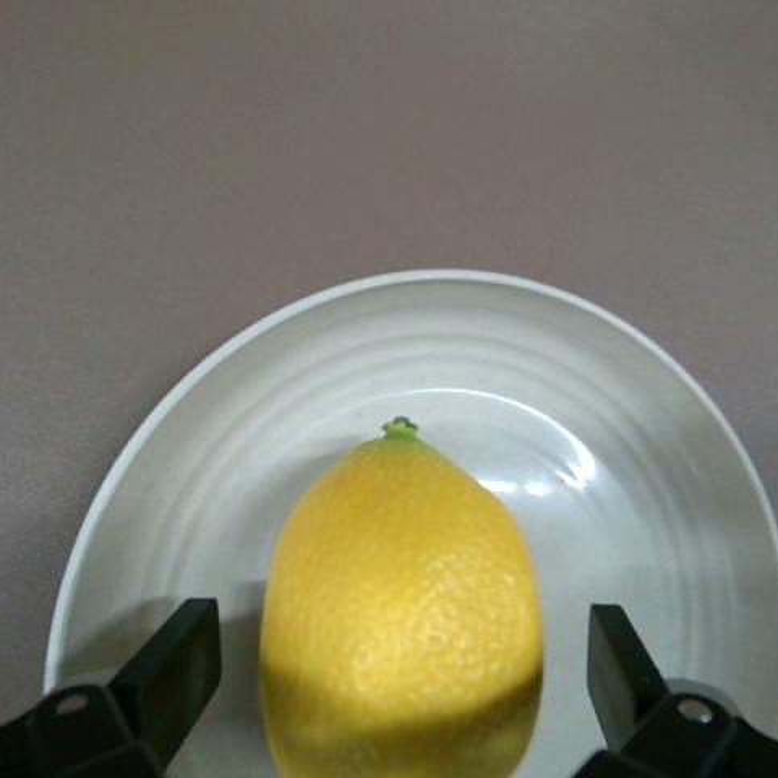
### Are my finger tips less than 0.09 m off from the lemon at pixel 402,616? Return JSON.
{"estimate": true}

